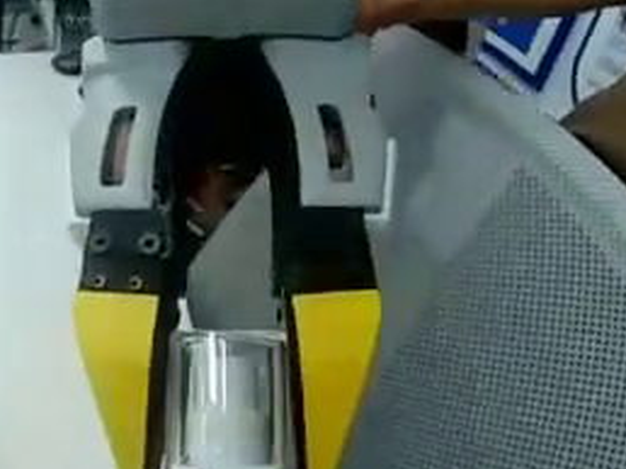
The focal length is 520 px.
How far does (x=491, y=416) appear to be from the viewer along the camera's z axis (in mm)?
246

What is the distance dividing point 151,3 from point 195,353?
93 millimetres

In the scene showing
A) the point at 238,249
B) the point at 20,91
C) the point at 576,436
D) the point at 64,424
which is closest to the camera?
the point at 576,436

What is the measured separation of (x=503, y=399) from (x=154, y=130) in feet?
0.690

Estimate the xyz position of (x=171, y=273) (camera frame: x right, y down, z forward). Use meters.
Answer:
(-0.034, 0.009, 0.120)

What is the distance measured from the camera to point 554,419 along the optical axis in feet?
0.721

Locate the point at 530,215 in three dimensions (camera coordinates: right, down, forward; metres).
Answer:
(0.112, -0.014, 0.249)

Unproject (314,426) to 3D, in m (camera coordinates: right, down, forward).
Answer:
(0.001, 0.040, 0.105)

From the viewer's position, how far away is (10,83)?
587 mm

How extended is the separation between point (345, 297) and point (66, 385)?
0.261m

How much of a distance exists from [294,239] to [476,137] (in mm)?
190

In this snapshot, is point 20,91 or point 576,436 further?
point 20,91

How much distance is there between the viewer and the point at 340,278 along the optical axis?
0.390 ft

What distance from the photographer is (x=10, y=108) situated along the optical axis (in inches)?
21.26

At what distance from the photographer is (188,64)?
0.466ft

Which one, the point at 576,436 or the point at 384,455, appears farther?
the point at 384,455

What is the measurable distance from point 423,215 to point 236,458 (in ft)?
0.750

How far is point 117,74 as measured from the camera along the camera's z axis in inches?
5.31

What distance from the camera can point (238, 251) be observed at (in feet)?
1.335

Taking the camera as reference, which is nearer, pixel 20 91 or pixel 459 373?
pixel 459 373

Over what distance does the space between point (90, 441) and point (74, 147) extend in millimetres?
224

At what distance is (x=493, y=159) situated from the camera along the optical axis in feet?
0.879

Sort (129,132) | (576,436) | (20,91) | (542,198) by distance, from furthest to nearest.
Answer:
1. (20,91)
2. (542,198)
3. (576,436)
4. (129,132)
